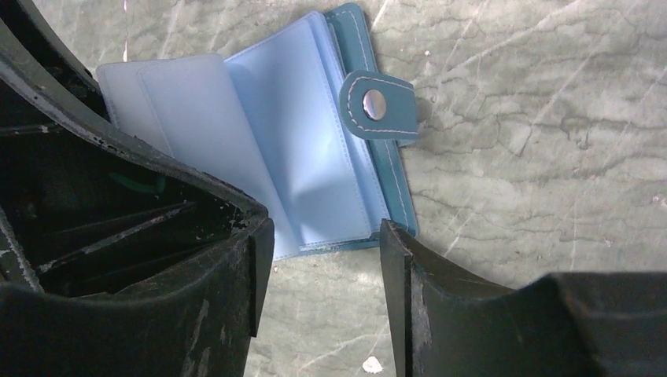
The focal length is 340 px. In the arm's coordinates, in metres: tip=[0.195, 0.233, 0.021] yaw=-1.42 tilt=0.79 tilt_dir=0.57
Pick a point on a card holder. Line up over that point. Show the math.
Card holder: pixel (256, 115)
Where the gripper would land: (332, 226)
Gap right in the image ≈ -0.037 m
Gap up in the image ≈ 0.050 m
Image right, in the arm's axes = (cos(yaw), sin(yaw)) = (cos(-1.42), sin(-1.42)) = (0.150, -0.989)
Image up, in the arm's axes = (-sin(yaw), cos(yaw)) = (0.989, 0.150)
Move = gap right · image right + gap up · image up = -0.037 · (0.150, -0.989) + 0.050 · (0.989, 0.150) = (0.044, 0.044) m
New position = tip + move = (0.195, 0.233) + (0.044, 0.044) = (0.239, 0.277) m
Length of the move = √(0.044² + 0.044²) = 0.062 m
Lined up to begin with (within 0.02 m)? 0.062 ≥ 0.02, so no
